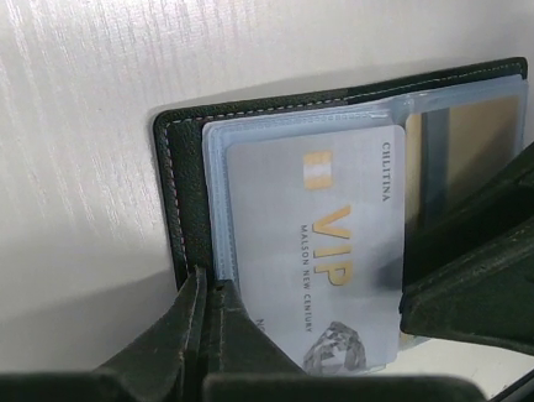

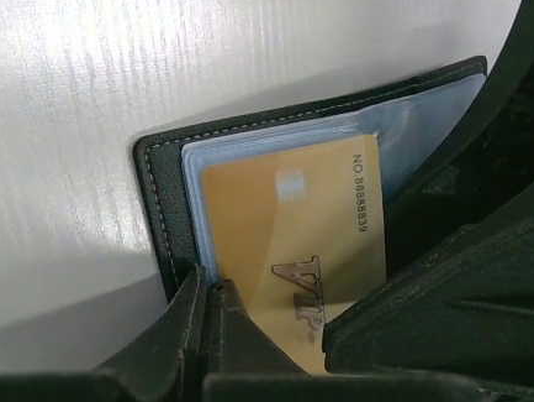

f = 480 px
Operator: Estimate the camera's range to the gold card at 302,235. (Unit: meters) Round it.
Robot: 0.15 m
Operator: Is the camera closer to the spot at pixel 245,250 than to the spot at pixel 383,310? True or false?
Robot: false
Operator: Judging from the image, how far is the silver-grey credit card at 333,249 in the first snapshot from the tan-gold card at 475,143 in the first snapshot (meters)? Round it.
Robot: 0.07 m
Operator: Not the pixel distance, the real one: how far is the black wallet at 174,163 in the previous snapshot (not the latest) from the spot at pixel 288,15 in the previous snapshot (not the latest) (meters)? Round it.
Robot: 0.06 m
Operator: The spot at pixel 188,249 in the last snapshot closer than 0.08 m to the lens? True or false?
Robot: false
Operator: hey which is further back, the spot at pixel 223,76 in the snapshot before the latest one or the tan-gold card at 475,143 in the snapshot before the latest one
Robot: the tan-gold card at 475,143 in the snapshot before the latest one
